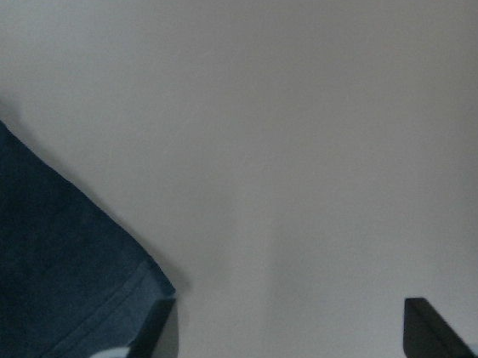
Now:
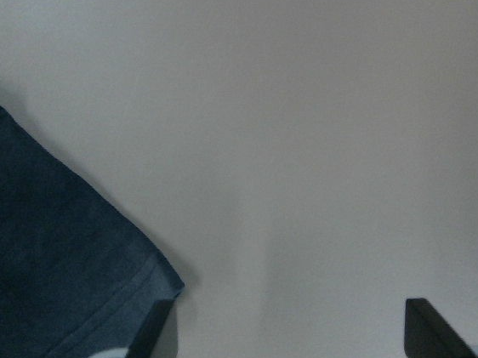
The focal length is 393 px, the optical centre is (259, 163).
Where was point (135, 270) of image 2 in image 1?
[127, 276]
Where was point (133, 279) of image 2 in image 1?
[125, 285]
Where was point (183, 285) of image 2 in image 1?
[174, 290]
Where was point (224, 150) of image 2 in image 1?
[215, 157]
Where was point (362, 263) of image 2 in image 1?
[352, 267]
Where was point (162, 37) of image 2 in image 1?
[154, 46]
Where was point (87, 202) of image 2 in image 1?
[79, 209]
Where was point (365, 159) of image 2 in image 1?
[354, 164]
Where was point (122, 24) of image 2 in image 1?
[114, 33]
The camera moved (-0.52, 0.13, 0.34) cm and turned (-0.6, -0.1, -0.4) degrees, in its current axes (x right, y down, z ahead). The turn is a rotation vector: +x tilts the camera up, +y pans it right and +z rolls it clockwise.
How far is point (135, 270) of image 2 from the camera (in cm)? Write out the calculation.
In image 1: (127, 276)
Lens distortion: small
Corrected for the turn = (127, 276) rotated by (0.6, 0.1, 0.4) degrees = (127, 271)
Parallax in x = 127 - 135 = -8 px, too small to triangulate
Estimated depth ~ 19.7 cm
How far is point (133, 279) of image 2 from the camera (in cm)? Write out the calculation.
In image 1: (125, 285)
Lens distortion: small
Corrected for the turn = (125, 285) rotated by (0.6, 0.1, 0.4) degrees = (125, 280)
Parallax in x = 125 - 133 = -8 px, too small to triangulate
Estimated depth ~ 19.6 cm
